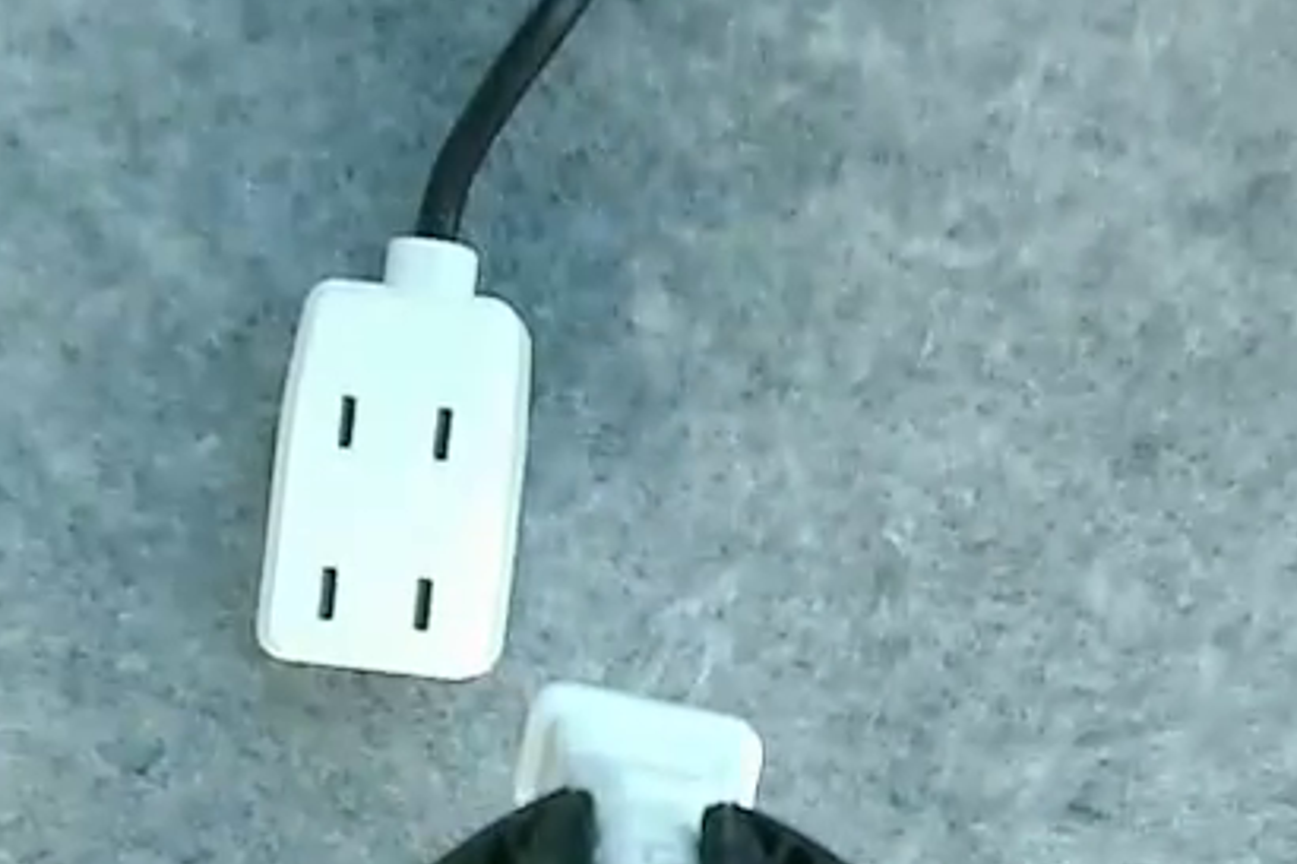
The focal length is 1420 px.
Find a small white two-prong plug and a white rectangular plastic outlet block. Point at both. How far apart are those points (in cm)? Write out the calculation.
Small white two-prong plug: pixel (643, 783), depth: about 14.0 cm
White rectangular plastic outlet block: pixel (393, 479), depth: about 18.6 cm
Difference in the image plane: about 4.9 cm
Depth difference = 18.6 - 14.0 = 4.6 cm
Distance = sqrt(difference in the image plane^2 + depth difference^2) = sqrt(4.9^2 + 4.6^2) = 6.7 cm
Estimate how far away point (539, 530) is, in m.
0.20
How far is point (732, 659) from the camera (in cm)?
20.7
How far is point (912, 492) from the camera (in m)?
0.21
